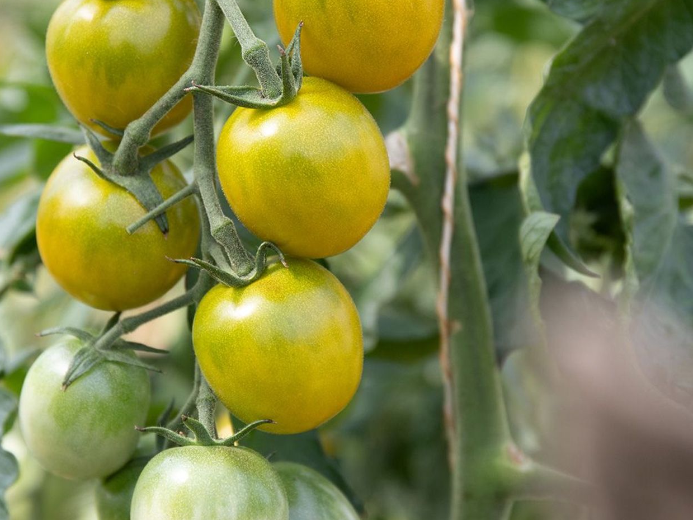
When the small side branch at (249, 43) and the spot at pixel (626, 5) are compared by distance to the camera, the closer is the small side branch at (249, 43).
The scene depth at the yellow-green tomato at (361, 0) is 35.5 cm.
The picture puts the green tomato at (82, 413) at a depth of 37.6 cm.
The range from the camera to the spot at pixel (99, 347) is 38.4 cm.
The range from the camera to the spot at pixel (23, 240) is 49.9 cm.
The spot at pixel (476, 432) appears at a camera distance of 45.8 cm.
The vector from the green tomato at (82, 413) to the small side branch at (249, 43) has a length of 10.1 cm.
